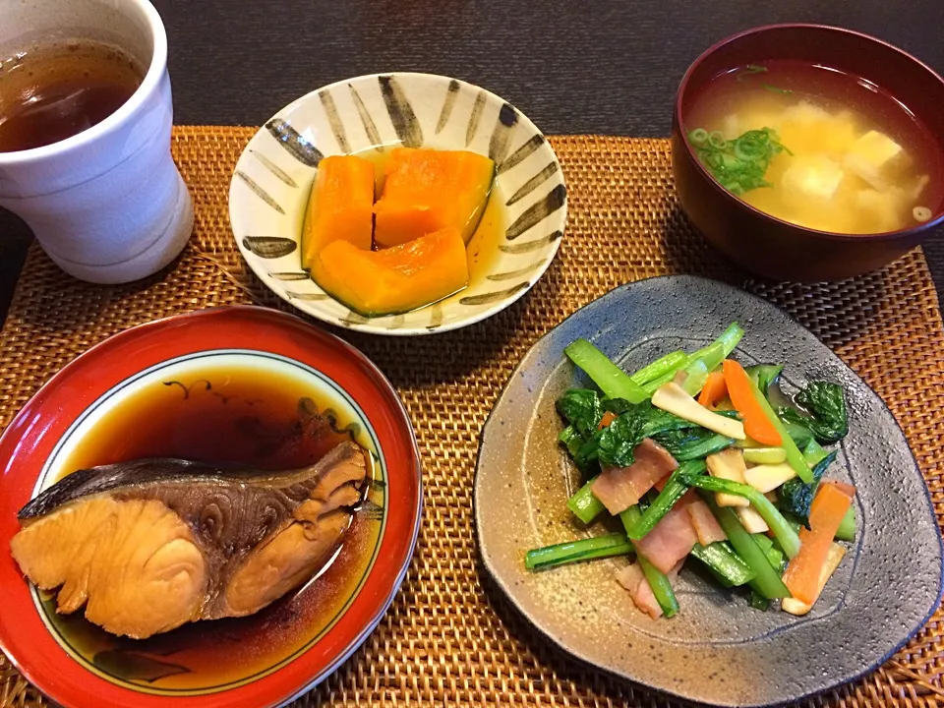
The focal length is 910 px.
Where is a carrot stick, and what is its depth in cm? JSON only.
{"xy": [817, 540], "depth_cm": 32.6}
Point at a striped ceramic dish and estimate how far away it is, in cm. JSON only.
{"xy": [383, 129], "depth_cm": 42.1}
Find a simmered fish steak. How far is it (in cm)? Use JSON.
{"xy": [184, 539], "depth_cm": 30.4}
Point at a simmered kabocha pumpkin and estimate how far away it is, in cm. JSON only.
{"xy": [395, 272], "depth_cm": 36.5}
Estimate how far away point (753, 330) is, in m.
0.369
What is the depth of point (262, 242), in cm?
36.7
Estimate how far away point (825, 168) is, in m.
0.387
